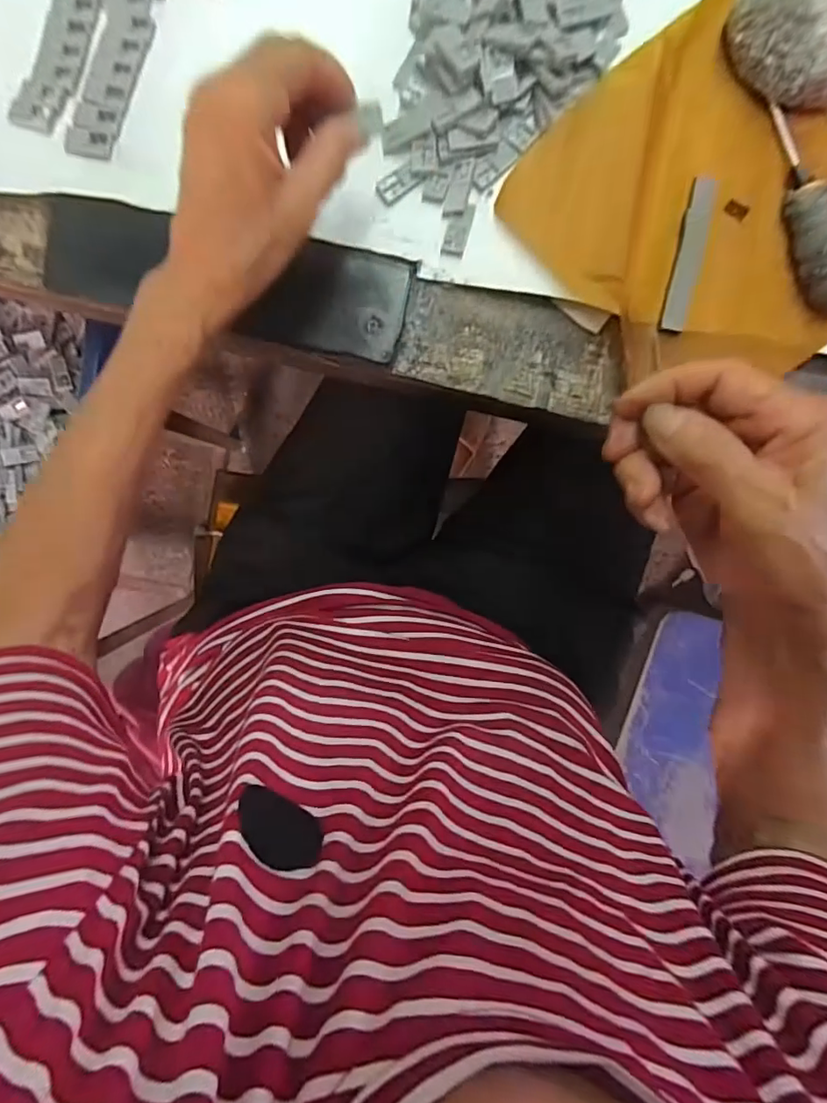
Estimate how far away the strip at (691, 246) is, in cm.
30.0
